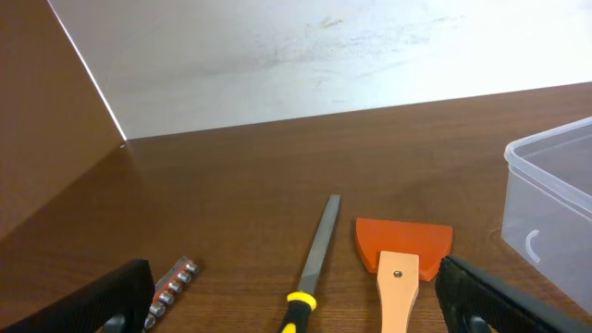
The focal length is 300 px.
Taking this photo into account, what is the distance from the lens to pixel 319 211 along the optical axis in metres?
0.37

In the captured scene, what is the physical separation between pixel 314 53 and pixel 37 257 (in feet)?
1.75

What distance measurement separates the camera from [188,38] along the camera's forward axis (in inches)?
22.80

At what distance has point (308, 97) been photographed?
611 millimetres

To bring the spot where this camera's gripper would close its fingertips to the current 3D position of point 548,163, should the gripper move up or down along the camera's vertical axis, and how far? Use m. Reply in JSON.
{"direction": "up", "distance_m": 0.037}

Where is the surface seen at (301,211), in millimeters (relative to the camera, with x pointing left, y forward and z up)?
(-5, 380, -55)

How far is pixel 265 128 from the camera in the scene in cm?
62.7

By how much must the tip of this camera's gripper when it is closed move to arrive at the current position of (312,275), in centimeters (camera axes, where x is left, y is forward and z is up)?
(-1.5, 19.1, -6.9)

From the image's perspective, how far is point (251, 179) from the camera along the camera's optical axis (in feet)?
1.53

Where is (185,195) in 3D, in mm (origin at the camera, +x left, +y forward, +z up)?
(173, 462, -44)

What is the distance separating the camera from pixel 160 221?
418 mm

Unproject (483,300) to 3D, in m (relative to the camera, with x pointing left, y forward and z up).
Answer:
(-0.045, 0.073, -0.032)

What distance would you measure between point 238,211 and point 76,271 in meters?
0.20

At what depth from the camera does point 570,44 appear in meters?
0.50

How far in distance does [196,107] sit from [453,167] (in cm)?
51.8

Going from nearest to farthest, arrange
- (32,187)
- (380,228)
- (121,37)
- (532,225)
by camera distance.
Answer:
(532,225)
(380,228)
(32,187)
(121,37)

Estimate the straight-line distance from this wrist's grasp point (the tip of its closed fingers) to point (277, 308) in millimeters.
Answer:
199

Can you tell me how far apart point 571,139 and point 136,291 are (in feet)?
1.10

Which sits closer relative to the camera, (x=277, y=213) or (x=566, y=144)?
(x=566, y=144)

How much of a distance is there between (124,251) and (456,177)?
1.413 ft

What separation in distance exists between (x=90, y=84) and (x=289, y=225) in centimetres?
58.0

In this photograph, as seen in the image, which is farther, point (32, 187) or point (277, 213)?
point (32, 187)

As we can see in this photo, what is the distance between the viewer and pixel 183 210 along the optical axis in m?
0.43

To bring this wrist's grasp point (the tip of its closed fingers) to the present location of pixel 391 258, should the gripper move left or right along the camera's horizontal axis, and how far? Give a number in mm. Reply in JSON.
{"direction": "right", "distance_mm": 88}

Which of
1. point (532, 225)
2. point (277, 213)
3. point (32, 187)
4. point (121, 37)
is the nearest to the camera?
point (532, 225)

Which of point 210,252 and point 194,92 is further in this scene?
point 194,92

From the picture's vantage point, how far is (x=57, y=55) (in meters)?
0.58
